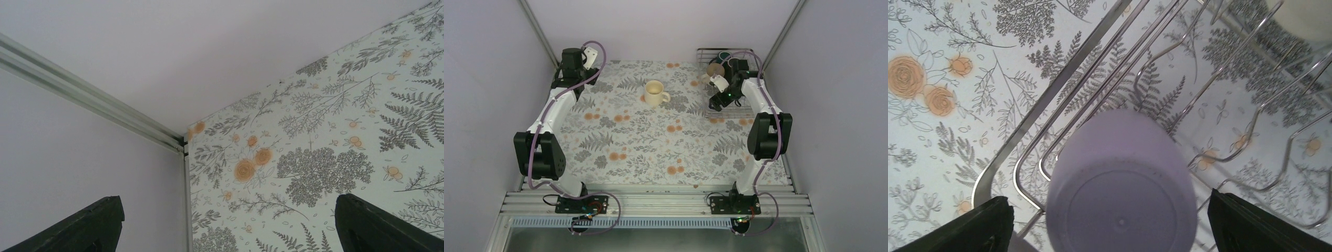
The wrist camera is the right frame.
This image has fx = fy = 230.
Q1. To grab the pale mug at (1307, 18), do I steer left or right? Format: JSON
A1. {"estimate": "right"}

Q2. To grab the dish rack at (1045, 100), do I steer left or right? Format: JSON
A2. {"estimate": "left"}

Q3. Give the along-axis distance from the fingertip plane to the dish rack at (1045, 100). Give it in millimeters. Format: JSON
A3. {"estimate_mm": 126}

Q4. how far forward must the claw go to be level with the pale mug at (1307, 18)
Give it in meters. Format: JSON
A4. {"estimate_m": 0.10}

